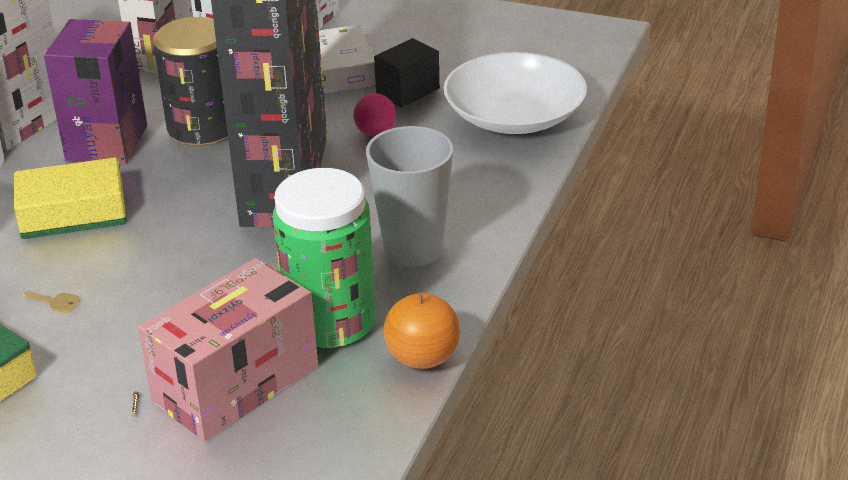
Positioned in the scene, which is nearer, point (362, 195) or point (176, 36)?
point (362, 195)

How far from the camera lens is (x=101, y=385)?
47.65 inches

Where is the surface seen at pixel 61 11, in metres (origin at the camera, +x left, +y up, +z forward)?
(0.423, 0.267, 1.742)

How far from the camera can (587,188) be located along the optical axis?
2.524 metres

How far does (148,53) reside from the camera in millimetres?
1605

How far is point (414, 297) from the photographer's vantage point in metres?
1.201

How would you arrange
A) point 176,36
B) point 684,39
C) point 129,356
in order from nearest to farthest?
1. point 129,356
2. point 176,36
3. point 684,39

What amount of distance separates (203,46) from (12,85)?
202 millimetres

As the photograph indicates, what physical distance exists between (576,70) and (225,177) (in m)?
0.377

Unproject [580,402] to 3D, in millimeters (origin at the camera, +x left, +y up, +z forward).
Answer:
(-220, -228, 2097)

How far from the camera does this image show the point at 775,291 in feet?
7.496

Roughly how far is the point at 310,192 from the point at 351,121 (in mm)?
352

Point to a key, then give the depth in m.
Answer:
[57,302], 1.295 m

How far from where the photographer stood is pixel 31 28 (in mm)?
1475

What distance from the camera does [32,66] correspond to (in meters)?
1.492

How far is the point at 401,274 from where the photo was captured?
131.8 centimetres

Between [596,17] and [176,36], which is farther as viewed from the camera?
[596,17]

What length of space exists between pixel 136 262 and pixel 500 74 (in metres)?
0.449

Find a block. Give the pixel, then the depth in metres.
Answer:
(407,72), 1.527 metres
